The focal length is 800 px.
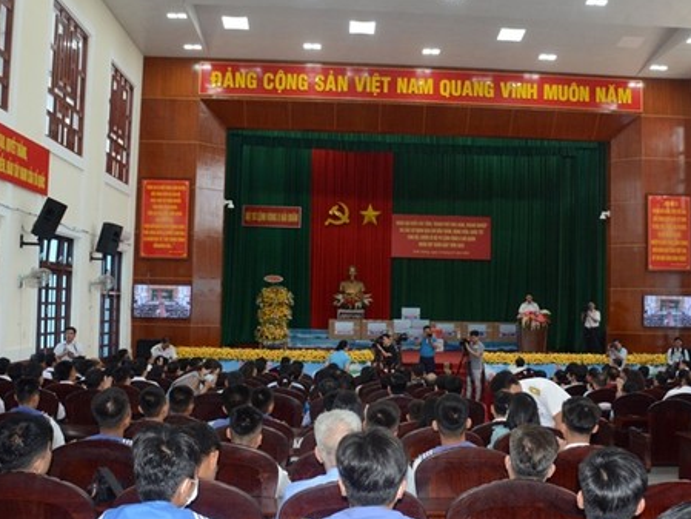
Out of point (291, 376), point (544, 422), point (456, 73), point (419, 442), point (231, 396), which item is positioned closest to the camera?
point (419, 442)

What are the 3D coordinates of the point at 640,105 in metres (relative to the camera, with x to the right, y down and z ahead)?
(6.27, -3.27, 16.51)

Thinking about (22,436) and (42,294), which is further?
(42,294)

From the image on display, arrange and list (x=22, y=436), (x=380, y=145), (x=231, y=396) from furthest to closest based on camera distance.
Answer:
1. (x=380, y=145)
2. (x=231, y=396)
3. (x=22, y=436)

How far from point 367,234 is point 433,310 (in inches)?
102

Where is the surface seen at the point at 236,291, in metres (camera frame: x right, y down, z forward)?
(-2.64, 0.78, 19.78)

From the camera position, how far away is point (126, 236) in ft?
52.0

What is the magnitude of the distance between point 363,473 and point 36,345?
987cm

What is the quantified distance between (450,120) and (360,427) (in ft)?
46.3

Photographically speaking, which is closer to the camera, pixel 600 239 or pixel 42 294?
pixel 42 294

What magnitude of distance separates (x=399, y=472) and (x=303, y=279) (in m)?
18.0

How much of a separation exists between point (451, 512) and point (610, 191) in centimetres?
1571

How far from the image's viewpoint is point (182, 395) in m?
5.46

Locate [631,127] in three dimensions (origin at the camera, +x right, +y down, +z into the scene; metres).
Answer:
(6.16, -2.85, 16.75)

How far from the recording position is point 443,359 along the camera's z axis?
54.7 feet

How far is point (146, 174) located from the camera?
54.3ft

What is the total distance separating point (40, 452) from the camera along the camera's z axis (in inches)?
119

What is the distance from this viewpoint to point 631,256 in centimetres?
1674

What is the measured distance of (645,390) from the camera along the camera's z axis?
26.7ft

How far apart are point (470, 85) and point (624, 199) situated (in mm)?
4166

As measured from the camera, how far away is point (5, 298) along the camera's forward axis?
10.2m

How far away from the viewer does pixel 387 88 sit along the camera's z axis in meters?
16.5

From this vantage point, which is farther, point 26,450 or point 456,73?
point 456,73
